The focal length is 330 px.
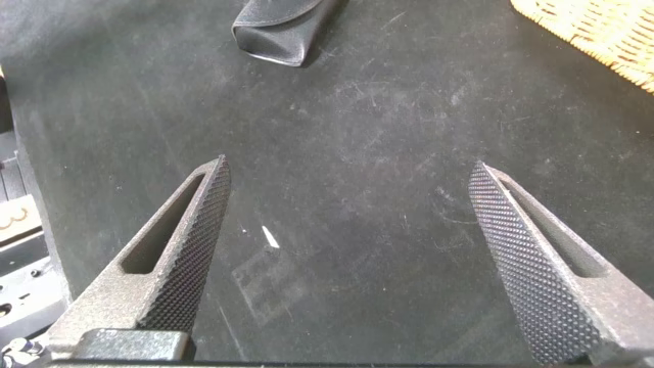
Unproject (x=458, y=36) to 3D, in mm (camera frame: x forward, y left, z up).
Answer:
(269, -108, 123)

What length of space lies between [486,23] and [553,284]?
253mm

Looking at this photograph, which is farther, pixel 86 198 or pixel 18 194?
pixel 18 194

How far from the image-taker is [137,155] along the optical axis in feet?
1.09

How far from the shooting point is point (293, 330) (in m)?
0.24

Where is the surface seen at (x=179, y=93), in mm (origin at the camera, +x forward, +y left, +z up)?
(341, 151, 97)

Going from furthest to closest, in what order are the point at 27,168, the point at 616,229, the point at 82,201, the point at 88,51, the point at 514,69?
the point at 88,51 → the point at 27,168 → the point at 82,201 → the point at 514,69 → the point at 616,229

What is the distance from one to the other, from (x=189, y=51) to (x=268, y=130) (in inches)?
5.81

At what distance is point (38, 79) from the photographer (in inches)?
16.45

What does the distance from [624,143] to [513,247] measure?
0.607ft

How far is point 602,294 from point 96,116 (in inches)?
17.52

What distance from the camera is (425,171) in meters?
0.24

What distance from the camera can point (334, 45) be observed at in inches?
11.90

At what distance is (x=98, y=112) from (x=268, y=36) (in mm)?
222

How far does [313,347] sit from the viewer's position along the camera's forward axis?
0.759ft

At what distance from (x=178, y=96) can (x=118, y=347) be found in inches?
12.81

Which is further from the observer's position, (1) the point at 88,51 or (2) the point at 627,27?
(1) the point at 88,51

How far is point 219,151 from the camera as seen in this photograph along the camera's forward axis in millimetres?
304

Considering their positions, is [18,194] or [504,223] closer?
[504,223]

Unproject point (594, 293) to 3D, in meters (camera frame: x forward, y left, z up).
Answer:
(0.074, -0.061, -0.024)

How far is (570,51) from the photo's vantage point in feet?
0.78

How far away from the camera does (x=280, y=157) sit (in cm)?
28.4

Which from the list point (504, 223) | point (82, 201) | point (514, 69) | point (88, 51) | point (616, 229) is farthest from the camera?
point (88, 51)
